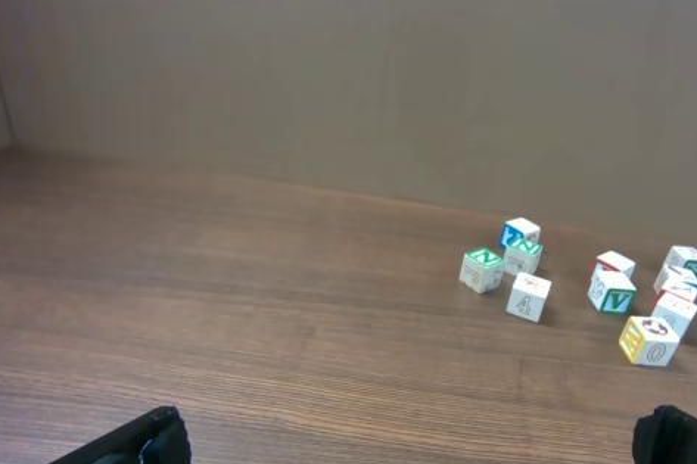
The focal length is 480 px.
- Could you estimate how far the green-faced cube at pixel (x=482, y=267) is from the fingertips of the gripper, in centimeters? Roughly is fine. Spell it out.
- thirty-five centimetres
